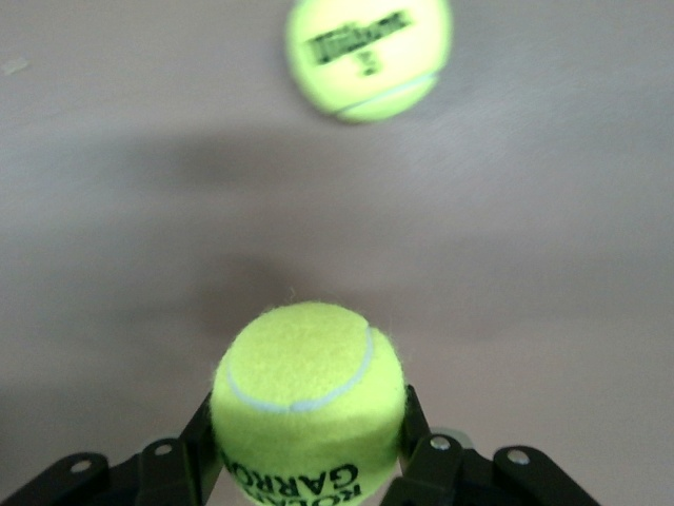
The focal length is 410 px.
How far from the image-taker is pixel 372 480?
123mm

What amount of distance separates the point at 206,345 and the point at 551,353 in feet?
0.726

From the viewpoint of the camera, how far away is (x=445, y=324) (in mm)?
255

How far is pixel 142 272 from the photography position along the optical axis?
0.247 metres

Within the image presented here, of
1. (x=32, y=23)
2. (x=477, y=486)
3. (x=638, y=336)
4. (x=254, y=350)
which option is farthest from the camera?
(x=638, y=336)

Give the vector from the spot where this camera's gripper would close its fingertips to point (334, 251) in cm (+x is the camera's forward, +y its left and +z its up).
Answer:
(7.9, -0.8, 6.2)

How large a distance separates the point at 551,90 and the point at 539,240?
8.4cm

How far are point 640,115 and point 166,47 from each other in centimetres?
26.0

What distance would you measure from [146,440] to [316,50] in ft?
0.884

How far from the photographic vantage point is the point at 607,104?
0.727ft

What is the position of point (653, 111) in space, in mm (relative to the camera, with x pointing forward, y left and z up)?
(222, -173, 79)

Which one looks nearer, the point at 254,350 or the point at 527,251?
the point at 254,350

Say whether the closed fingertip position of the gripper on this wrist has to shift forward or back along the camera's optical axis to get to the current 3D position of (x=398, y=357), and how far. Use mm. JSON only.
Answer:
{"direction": "forward", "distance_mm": 98}

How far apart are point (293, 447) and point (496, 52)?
0.701 ft

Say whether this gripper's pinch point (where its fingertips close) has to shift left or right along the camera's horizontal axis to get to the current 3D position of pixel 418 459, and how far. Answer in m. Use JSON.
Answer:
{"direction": "right", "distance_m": 0.031}

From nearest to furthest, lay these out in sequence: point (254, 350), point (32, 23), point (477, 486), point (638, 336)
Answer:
1. point (477, 486)
2. point (254, 350)
3. point (32, 23)
4. point (638, 336)

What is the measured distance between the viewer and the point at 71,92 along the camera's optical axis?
220 millimetres

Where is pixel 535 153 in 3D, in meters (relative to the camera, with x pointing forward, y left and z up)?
(0.228, -0.110, 0.057)

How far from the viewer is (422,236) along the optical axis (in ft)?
0.790

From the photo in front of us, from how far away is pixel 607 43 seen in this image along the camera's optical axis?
0.700ft

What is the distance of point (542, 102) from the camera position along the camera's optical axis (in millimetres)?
221

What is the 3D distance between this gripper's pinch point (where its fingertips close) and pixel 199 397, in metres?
0.139

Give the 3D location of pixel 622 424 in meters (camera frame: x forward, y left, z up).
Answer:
(0.275, -0.193, -0.116)

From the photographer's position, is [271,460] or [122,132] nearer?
[271,460]

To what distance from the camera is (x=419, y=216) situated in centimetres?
23.8

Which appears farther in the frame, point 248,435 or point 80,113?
point 80,113

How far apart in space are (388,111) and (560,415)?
23.4cm
